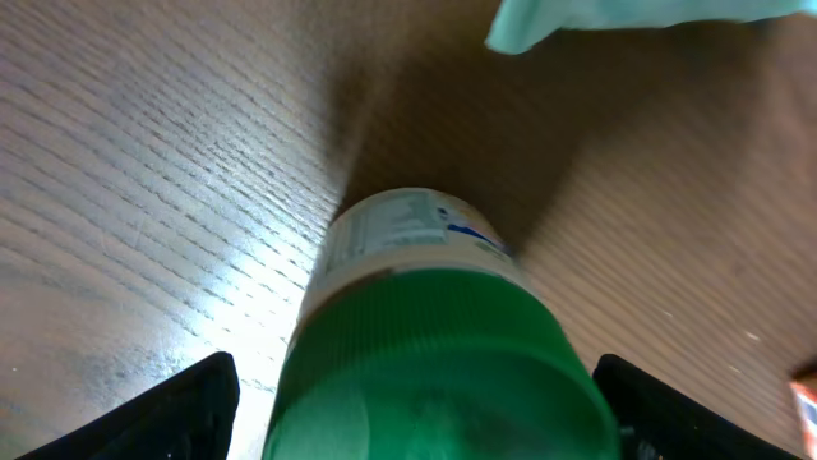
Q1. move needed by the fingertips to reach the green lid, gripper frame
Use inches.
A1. 0.2 inches right / 0.9 inches up / 0.9 inches back.

